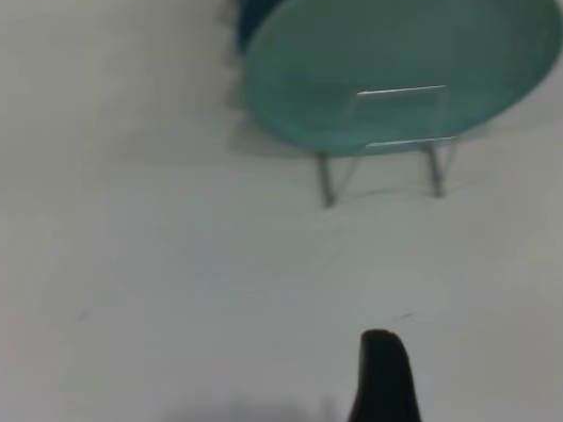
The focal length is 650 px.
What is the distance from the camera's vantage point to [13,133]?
1.701 feet

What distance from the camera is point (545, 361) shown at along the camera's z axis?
46.0 cm

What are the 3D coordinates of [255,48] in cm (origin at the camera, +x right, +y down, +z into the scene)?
(-1.6, -9.9, 40.1)

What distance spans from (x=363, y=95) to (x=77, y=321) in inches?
10.25

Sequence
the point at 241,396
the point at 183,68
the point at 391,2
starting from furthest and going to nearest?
the point at 183,68, the point at 241,396, the point at 391,2

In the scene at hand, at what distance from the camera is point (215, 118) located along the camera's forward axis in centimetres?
52.2

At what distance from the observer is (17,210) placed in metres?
0.498

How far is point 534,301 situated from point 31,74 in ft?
1.401

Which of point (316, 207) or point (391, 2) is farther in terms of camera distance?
point (316, 207)

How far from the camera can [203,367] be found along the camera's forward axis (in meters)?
0.460

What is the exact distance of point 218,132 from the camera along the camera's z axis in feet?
1.700

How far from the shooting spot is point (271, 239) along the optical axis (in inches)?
19.28

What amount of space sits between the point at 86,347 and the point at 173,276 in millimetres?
78

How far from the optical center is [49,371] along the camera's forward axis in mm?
460

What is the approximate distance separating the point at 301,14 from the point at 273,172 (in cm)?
15.0

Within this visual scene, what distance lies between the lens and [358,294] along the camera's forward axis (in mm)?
475

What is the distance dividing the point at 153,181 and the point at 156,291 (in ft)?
0.284

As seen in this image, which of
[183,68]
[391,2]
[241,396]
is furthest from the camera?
[183,68]

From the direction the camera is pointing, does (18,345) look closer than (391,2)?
No

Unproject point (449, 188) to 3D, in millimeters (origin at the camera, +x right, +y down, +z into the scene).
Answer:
(129, -18, 501)

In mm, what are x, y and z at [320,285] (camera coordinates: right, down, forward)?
(29, 55, 478)

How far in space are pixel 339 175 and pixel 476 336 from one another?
15.6cm

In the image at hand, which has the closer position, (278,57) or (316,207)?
(278,57)
